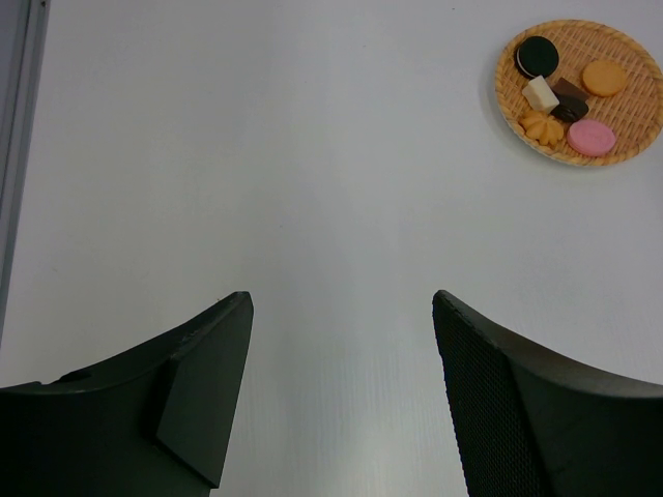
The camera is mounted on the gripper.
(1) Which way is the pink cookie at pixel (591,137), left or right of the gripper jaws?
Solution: right
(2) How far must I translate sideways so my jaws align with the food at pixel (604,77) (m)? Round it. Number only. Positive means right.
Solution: 0.28
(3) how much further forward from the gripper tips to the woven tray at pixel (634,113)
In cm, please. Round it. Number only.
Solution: 30
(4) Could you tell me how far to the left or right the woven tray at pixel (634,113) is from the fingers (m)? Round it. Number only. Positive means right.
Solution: 0.30
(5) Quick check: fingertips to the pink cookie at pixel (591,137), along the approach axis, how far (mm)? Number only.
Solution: 264
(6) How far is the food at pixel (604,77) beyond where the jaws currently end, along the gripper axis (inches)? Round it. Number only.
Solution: 13
